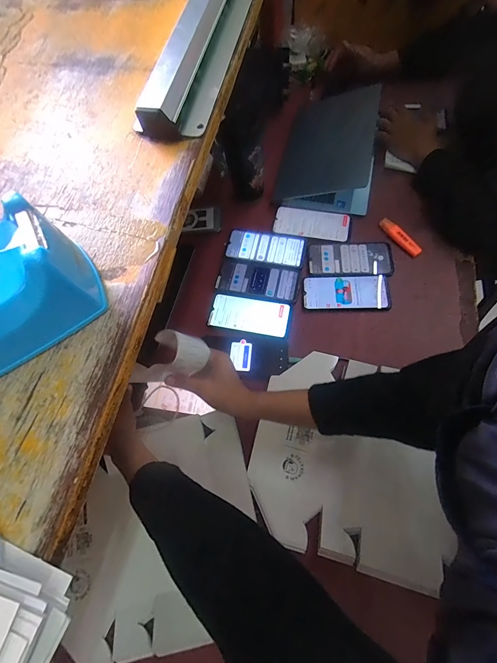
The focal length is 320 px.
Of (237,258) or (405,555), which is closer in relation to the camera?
(405,555)

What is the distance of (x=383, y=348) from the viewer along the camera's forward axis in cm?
62.4

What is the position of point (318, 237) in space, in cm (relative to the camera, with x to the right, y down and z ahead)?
(15.3, -20.4, 68.8)

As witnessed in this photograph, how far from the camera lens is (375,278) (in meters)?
0.637

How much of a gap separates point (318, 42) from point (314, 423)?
100.6cm

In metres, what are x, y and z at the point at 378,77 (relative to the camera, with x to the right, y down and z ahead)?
(0.356, -0.693, 0.844)

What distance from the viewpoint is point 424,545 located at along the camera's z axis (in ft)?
1.533

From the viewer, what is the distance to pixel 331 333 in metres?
0.637

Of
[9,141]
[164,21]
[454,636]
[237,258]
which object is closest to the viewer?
[454,636]

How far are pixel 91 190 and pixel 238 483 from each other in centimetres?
46.5

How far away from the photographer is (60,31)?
0.298 m

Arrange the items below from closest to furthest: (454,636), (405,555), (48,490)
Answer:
1. (48,490)
2. (454,636)
3. (405,555)

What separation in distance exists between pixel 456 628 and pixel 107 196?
0.374m

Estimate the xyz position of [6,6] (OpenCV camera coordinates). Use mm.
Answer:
(-252, -338, 321)

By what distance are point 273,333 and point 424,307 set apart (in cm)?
28.9

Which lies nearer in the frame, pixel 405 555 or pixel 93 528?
pixel 405 555

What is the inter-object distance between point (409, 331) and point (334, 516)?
0.347 metres

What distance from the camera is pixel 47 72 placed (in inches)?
10.84

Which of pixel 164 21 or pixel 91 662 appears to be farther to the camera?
pixel 91 662

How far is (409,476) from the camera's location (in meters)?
0.499

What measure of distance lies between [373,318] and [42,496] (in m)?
0.585

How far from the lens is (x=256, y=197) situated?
72.4 centimetres

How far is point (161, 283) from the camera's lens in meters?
0.207
